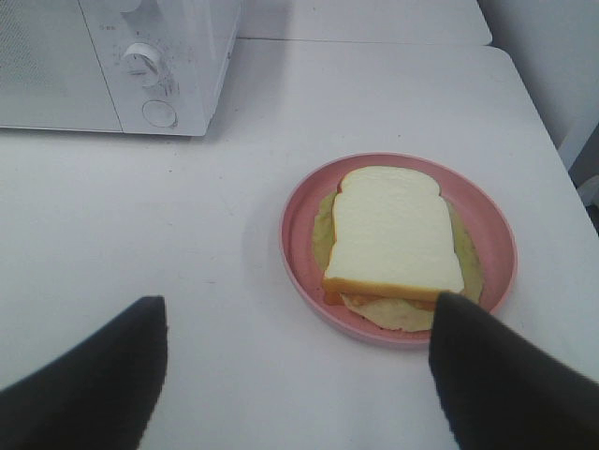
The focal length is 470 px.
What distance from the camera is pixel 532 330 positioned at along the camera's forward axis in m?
0.389

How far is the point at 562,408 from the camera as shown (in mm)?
70

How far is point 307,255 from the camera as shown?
425 millimetres

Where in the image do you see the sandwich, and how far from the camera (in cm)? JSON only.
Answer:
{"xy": [393, 230], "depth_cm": 39.2}

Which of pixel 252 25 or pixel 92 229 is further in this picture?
pixel 252 25

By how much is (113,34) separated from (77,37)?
0.120ft

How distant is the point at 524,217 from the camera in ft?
1.547

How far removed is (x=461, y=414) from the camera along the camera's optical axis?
0.341ft

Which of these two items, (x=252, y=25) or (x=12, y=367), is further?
(x=252, y=25)

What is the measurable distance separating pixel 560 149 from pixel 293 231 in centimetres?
36.9

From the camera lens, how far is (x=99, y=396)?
8.2 cm

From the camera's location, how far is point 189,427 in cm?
33.9

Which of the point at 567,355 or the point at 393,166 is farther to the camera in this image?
the point at 393,166

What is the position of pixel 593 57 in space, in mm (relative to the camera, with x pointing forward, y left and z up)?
(522, -325, 165)

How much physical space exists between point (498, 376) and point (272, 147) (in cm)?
46.6

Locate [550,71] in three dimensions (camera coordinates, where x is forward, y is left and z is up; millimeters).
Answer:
(606, -322, 174)

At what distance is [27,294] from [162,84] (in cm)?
23.1

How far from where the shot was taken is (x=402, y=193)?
16.56 inches
